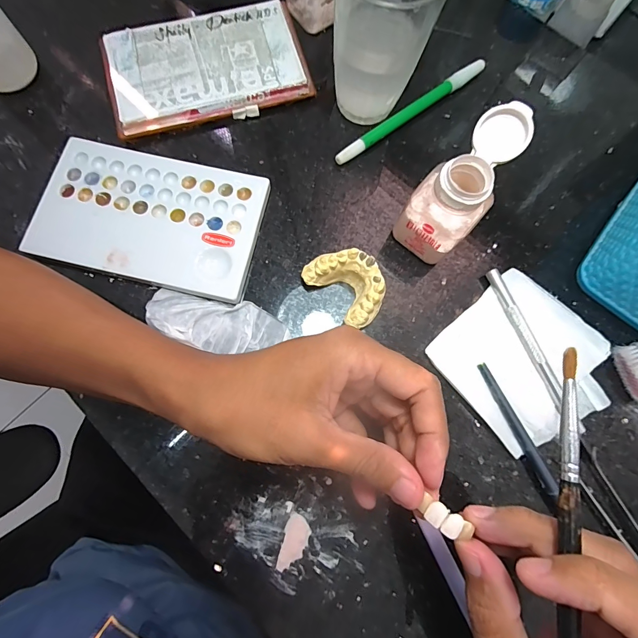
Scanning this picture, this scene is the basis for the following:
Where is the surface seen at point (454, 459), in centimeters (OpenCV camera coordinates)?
(8.4, 8.9, 22.8)

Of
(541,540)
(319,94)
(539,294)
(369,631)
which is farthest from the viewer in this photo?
(319,94)

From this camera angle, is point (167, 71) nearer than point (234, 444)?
No

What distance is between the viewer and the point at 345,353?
16.7 cm

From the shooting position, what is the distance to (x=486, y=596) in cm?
14.2

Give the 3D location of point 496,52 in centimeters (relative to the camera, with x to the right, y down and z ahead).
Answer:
(14.5, -22.2, 30.0)

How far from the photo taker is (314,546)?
210mm

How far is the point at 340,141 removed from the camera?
0.273m

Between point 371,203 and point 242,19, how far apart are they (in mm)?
184

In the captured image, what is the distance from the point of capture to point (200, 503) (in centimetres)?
21.0

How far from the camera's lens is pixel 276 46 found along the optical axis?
0.271 meters

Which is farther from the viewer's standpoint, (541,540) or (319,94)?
(319,94)

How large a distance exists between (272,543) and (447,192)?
0.745 ft

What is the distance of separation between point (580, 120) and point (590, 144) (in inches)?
0.89

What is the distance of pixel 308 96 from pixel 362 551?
1.056 ft

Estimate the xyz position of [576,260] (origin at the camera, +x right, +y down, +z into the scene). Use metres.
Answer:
(0.181, -0.042, 0.261)

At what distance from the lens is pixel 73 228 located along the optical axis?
0.758 feet

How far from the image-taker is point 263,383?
0.535ft

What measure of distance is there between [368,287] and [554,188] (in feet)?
0.559

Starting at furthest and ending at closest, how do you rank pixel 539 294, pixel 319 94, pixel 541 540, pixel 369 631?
1. pixel 319 94
2. pixel 539 294
3. pixel 369 631
4. pixel 541 540

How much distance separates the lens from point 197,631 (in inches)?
12.79

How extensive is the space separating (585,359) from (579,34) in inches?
11.00
